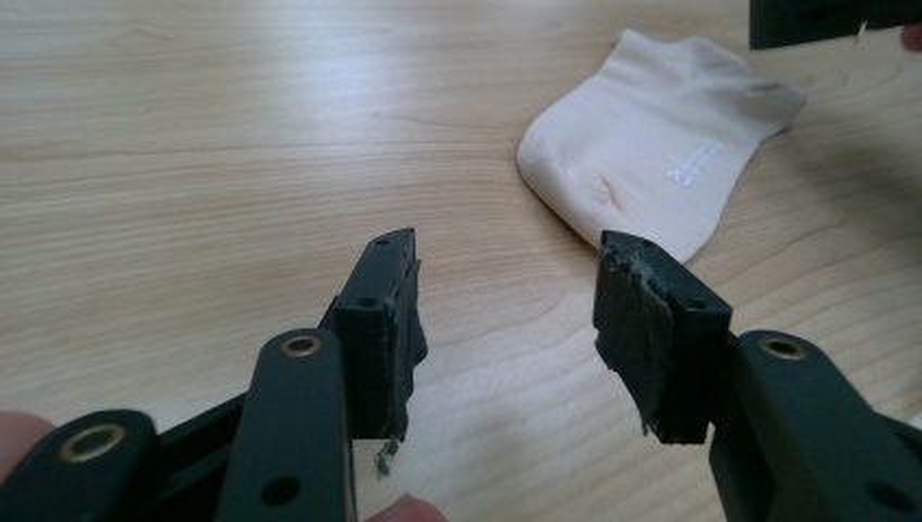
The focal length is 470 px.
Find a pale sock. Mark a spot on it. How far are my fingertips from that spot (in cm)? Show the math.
Where the fingertips would meet: pixel (501, 292), depth ≈ 11.4 cm
Pale sock: pixel (636, 151), depth ≈ 20.1 cm
Ahead = object depth − fingertip depth = 20.1 − 11.4 = 8.7 cm
Right of the fingertips ≈ 6.5 cm
Down from the fingertips ≈ -5.4 cm
Total distance = √(ahead² + right² + down²) = √(8.7² + 6.5² + (-5.4)²) = 12.1 cm
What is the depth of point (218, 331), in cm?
12.4
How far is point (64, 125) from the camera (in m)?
0.15
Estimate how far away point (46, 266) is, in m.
0.12
